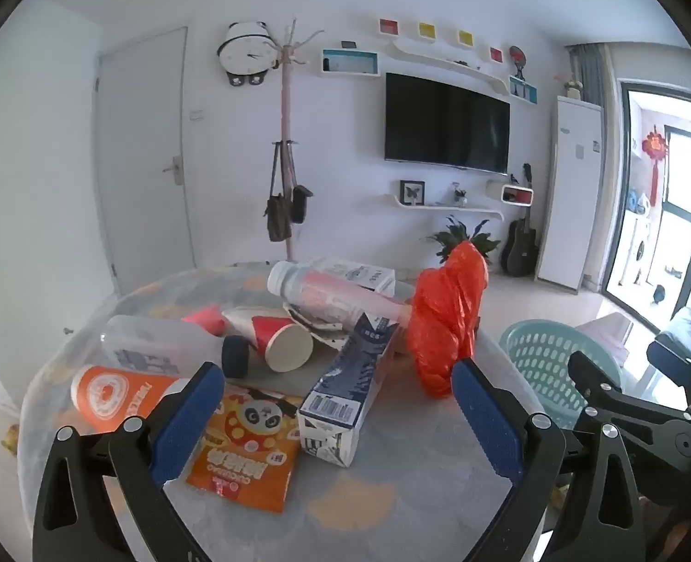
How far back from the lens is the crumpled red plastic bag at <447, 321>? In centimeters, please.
Roughly 22 cm.

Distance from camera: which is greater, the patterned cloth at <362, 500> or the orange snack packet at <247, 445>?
That's the orange snack packet.

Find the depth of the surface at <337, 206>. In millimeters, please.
Maybe 1857 mm.

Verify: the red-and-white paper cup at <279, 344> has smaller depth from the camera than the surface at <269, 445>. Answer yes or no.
No

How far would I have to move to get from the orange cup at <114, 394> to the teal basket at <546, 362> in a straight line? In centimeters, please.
70 cm or so.

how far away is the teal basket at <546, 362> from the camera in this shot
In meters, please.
It's about 0.48 m away.

